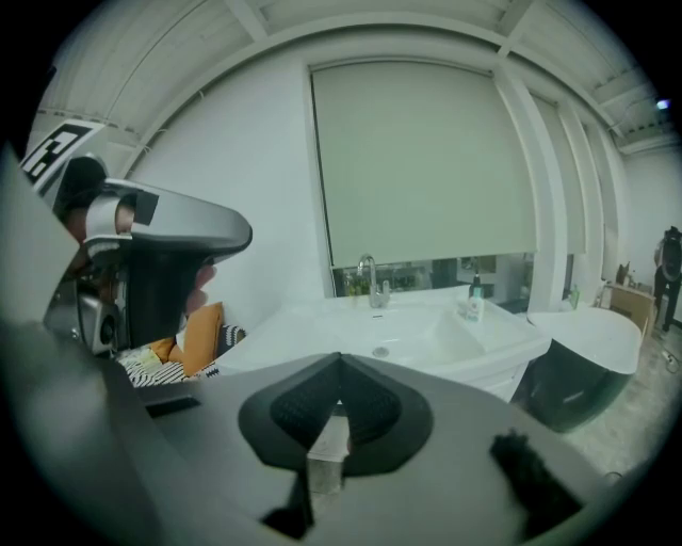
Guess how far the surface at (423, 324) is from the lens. 25.1 inches
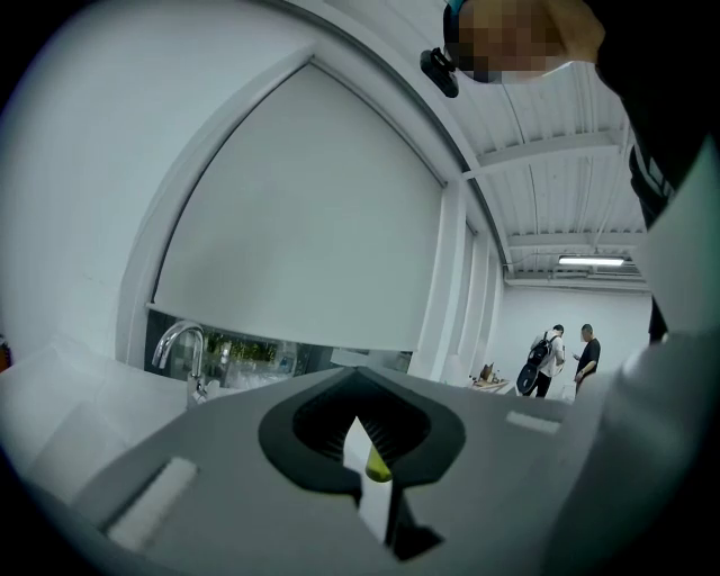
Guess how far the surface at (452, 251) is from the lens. 50.0 inches
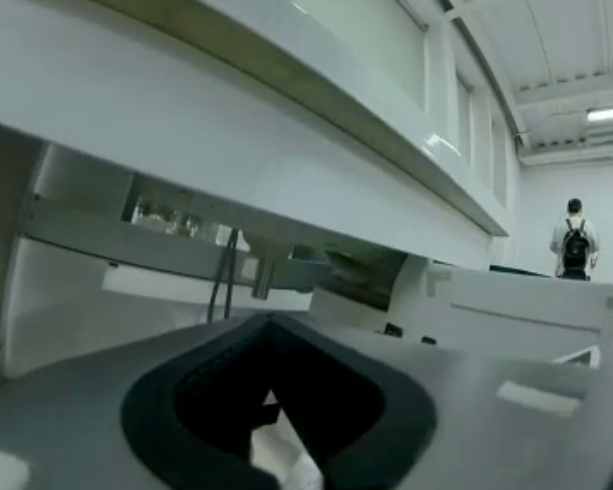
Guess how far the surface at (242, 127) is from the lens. 6.1 inches
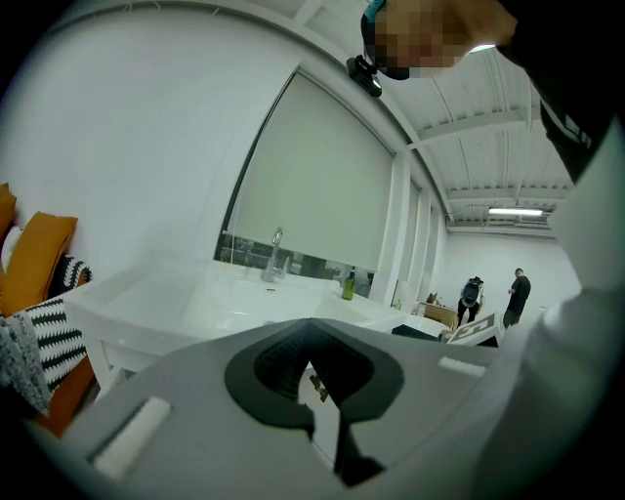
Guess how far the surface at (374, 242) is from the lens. 57.9 inches
